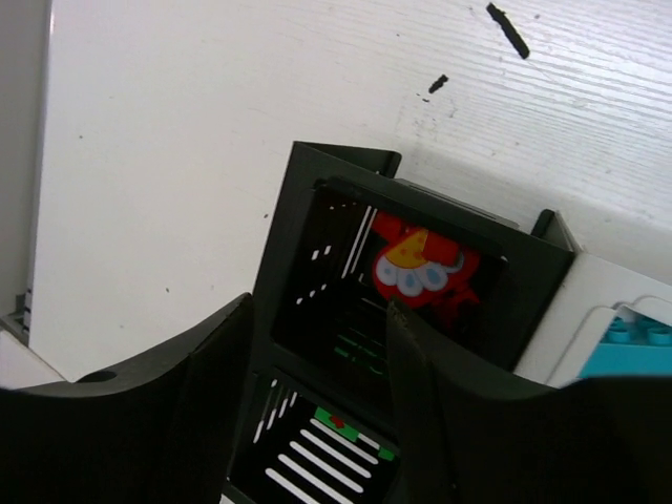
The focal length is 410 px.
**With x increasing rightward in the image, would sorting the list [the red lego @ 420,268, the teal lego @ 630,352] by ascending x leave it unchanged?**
Yes.

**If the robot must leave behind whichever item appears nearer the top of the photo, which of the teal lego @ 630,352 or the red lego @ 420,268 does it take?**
The teal lego.

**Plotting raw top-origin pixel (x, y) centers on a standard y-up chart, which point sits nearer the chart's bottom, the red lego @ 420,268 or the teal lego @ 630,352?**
The red lego.

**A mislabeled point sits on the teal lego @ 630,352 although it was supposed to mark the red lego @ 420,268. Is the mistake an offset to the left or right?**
Right.

